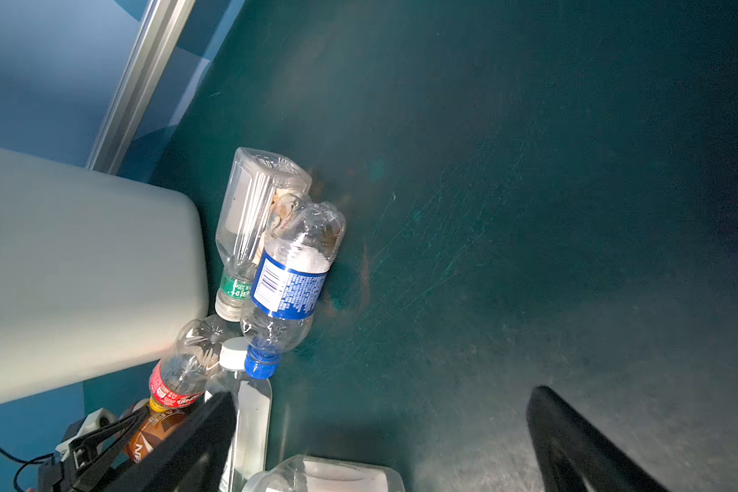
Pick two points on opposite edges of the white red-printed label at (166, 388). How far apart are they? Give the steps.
Real size ≈ 5.1 cm
Edge pixels: (150, 376), (188, 404)
Size in pixels = √((188 − 150)² + (404 − 376)²) = 47 px
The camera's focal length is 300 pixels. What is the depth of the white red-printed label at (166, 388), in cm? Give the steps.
Distance from the camera = focal length × real size ÷ size in pixels = 300 × 5.1 ÷ 47 = 32.6 cm
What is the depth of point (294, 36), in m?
0.322
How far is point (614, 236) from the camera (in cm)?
15.6
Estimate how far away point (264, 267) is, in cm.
23.2
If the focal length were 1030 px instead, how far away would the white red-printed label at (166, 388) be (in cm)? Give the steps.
Distance from the camera = focal length × real size ÷ size in pixels = 1030 × 5.1 ÷ 47 = 111.8 cm
